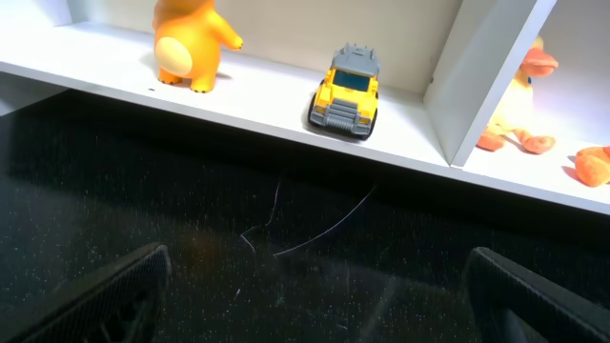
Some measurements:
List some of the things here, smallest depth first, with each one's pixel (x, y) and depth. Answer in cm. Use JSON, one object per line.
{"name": "yellow toy truck", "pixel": [346, 101], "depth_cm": 27.1}
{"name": "orange dinosaur toy", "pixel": [190, 34], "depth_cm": 29.0}
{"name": "orange dinosaur toy", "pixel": [592, 164], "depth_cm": 29.7}
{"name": "yellow plush duck", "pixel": [515, 109], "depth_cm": 33.3}

